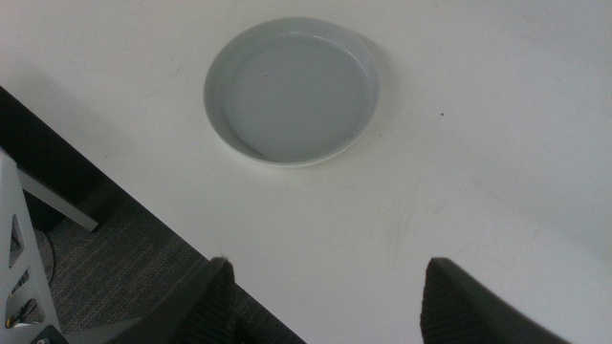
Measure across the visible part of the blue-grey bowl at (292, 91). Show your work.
Physical span ≈ 18.2 cm
Opposite edges: (204, 91), (379, 91)
Apparent span = 379 - 204 = 175 px
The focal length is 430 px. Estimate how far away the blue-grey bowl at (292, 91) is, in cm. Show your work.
Depth = focal length * physical span / apparent span = 430 * 18.2 / 175 = 44.7 cm
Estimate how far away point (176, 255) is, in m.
1.210
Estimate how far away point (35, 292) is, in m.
0.367
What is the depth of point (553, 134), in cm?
41.7
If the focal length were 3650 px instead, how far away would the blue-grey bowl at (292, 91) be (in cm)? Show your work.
Depth = focal length * physical span / apparent span = 3650 * 18.2 / 175 = 379.6 cm
